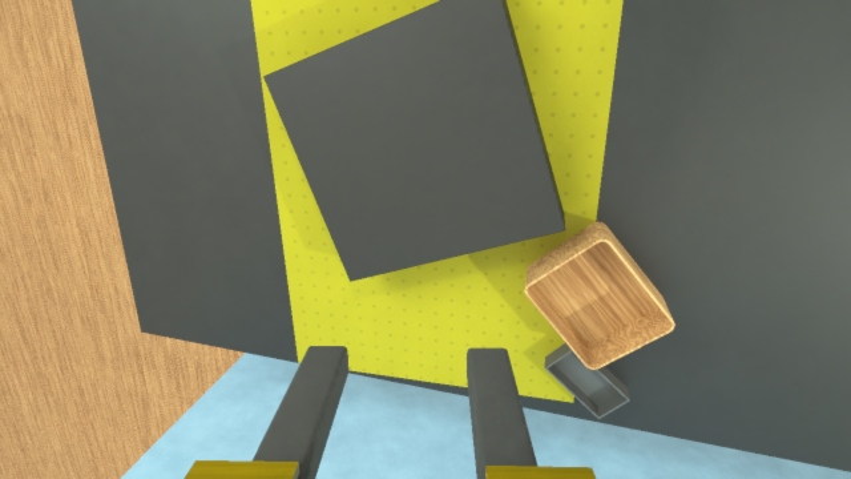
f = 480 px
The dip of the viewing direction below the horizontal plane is 65°.
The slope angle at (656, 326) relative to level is 90°.
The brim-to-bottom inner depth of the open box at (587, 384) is 1.9 centimetres.
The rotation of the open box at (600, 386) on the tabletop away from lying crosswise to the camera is 42°.
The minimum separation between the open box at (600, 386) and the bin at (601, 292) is 0.5 centimetres.
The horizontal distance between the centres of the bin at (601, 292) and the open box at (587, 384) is 10.9 centimetres.
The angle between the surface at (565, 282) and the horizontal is 0°.
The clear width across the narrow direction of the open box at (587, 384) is 3.8 centimetres.
